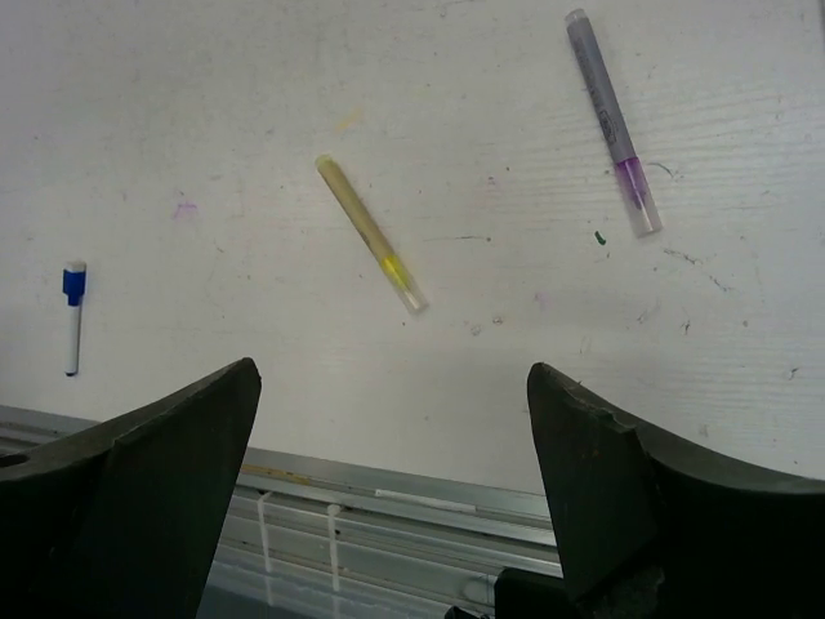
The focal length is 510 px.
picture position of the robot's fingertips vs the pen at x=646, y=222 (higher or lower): lower
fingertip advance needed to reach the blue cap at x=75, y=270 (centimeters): 23.0
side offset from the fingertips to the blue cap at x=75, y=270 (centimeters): left 29.6
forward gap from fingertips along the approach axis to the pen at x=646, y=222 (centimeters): 12.1
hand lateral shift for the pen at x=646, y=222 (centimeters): right 12.6
